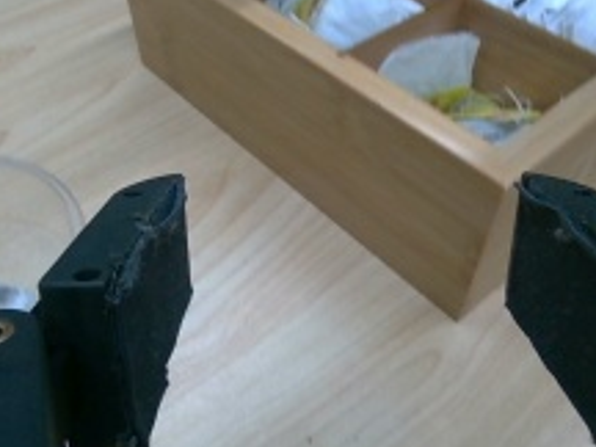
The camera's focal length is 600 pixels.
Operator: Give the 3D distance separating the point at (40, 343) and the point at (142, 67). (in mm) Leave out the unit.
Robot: 295
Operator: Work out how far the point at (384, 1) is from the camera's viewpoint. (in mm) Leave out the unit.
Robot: 252
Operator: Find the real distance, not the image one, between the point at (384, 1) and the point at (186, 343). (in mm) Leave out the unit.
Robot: 161
